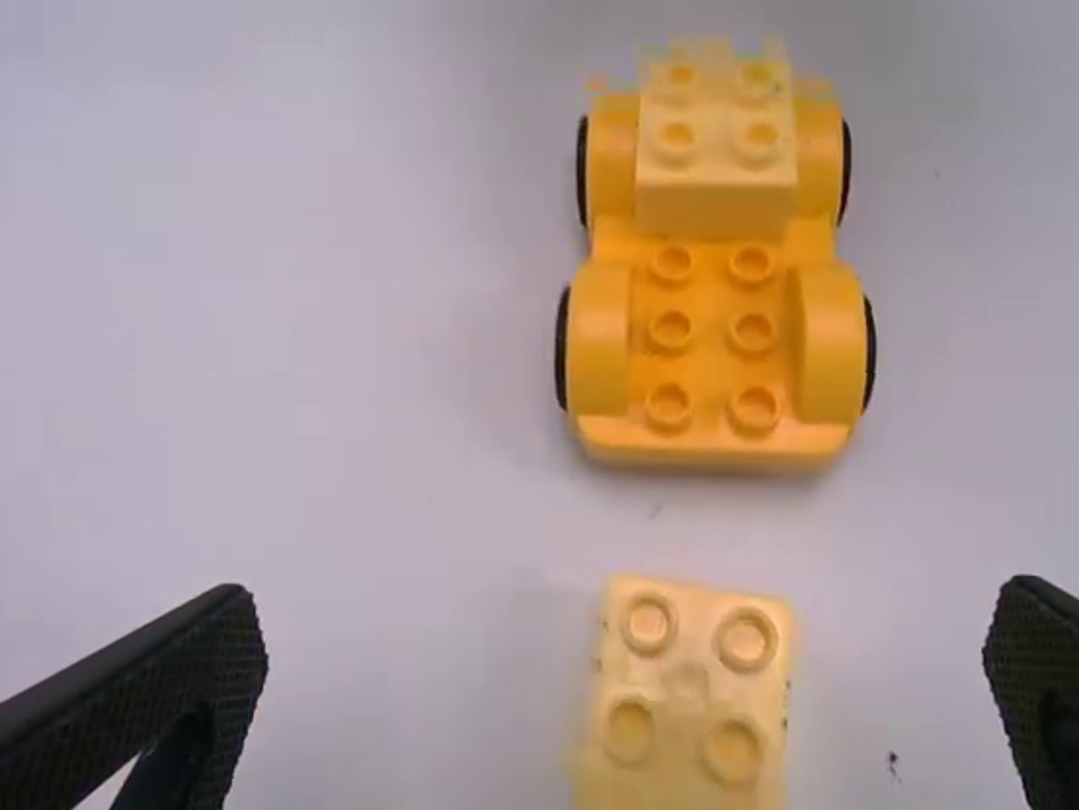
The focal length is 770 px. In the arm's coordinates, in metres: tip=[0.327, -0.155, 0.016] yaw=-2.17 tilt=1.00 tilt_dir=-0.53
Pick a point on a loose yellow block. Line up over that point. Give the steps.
Loose yellow block: pixel (685, 695)
Going straight down, the gripper lands at: (649, 665)
Error right in the picture ~ 0.006 m
Error up in the picture ~ -0.005 m
Picture right, in the arm's axes = (cos(yaw), sin(yaw)) = (cos(-2.17), sin(-2.17)) = (-0.564, -0.826)
Picture up, in the arm's axes = (-sin(yaw), cos(yaw)) = (0.826, -0.564)
Move = error right * picture right + error up * picture up = 0.006 * (-0.564, -0.826) + (-0.005) * (0.826, -0.564) = (-0.008, -0.002) m
Goal = tip + move = (0.327, -0.155) + (-0.008, -0.002) = (0.319, -0.157) m
Distance to move = sqrt((-0.008)**2 + (-0.002)**2) = 0.008 m
Already lined up (within 0.02 m)? 0.008 < 0.02, so yes
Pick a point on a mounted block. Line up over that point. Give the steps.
Mounted block: pixel (715, 174)
Going straight down, the gripper lands at: (649, 665)
Error right in the picture ~ 0.016 m
Error up in the picture ~ 0.086 m
Picture right, in the arm's axes = (cos(yaw), sin(yaw)) = (cos(-2.17), sin(-2.17)) = (-0.564, -0.826)
Picture up, in the arm's axes = (-sin(yaw), cos(yaw)) = (0.826, -0.564)
Move = error right * picture right + error up * picture up = 0.016 * (-0.564, -0.826) + 0.086 * (0.826, -0.564) = (0.062, -0.062) m
Goal = tip + move = (0.327, -0.155) + (0.062, -0.062) = (0.389, -0.217) m
Distance to move = sqrt(0.062**2 + (-0.062)**2) = 0.088 m
Already lined up (within 0.02 m)? 0.088 >= 0.02, so no
